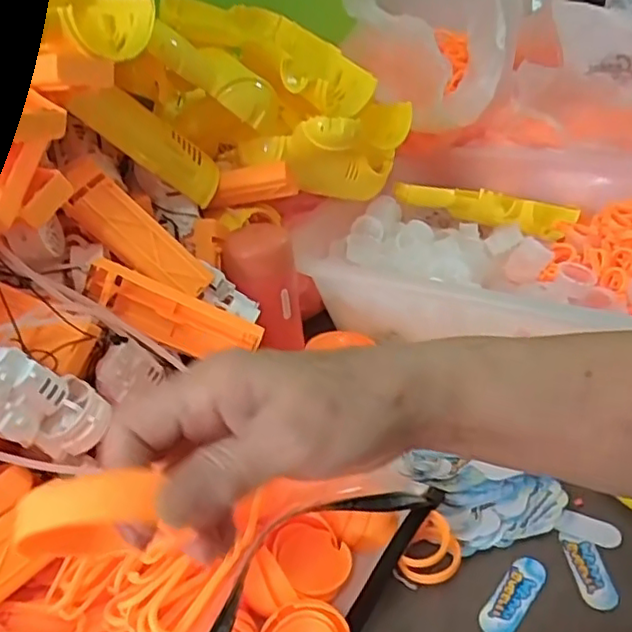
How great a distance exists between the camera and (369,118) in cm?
54.8

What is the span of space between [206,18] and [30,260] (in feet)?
0.764

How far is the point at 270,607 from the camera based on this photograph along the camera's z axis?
31.1 cm

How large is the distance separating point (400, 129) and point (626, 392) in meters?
0.320

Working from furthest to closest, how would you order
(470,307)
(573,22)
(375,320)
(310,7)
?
(310,7) → (573,22) → (375,320) → (470,307)

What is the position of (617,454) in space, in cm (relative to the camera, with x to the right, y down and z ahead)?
(12.1, 5.6, 25.7)

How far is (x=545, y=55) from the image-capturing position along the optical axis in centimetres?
81.1

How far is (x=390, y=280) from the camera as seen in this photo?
1.472ft

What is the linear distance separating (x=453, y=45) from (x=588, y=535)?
0.565 metres

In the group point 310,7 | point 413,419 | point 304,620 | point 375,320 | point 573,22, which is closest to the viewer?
point 413,419

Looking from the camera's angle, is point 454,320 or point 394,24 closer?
point 454,320

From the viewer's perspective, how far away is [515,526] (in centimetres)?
36.3

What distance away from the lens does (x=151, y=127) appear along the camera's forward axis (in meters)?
0.443

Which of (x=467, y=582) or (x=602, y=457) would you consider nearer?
(x=602, y=457)

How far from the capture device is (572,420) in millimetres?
252

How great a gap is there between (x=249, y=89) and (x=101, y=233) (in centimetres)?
14.8

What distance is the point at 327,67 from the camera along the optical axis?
50.5cm

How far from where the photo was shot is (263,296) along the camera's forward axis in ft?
1.502

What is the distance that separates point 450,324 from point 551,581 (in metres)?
0.177

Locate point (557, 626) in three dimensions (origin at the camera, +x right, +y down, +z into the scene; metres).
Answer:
(0.121, 0.155, 0.319)

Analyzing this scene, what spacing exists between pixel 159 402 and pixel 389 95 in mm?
515

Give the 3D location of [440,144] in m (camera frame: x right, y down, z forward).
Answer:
(0.126, -0.174, 0.646)

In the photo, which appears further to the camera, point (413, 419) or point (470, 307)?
point (470, 307)
